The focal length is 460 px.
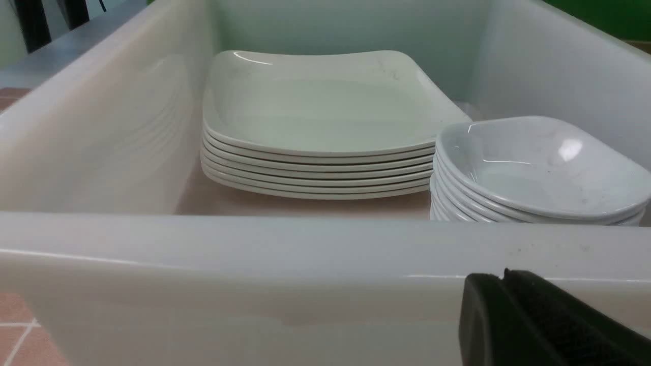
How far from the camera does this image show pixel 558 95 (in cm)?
42.0

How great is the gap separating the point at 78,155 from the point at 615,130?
37.1 centimetres

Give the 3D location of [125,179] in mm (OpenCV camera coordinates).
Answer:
(-135, -6, 309)

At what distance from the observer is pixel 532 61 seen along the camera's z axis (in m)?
0.465

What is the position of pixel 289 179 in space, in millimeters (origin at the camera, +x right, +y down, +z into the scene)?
(-31, -8, 376)

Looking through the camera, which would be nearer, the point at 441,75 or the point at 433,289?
the point at 433,289

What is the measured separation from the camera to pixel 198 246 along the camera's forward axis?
0.480ft

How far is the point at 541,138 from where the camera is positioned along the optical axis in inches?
14.22

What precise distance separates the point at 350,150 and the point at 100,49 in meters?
0.192

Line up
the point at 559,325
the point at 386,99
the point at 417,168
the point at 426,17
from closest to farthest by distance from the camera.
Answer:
the point at 559,325 → the point at 417,168 → the point at 386,99 → the point at 426,17

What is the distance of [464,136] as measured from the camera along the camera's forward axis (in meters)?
0.357

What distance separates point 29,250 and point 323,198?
0.261 metres

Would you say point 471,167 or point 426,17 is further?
point 426,17

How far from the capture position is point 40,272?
144 mm

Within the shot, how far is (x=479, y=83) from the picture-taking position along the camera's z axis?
1.934 ft

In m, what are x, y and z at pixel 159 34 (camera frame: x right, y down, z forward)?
(-0.141, -0.129, 0.386)

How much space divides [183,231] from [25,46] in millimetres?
1051

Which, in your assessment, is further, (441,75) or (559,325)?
(441,75)

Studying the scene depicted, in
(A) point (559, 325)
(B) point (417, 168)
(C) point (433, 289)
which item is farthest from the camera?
(B) point (417, 168)

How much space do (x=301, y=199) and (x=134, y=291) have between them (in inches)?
10.67

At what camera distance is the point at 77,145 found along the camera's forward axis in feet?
0.819

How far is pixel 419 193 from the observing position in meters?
0.427

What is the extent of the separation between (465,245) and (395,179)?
0.243 meters
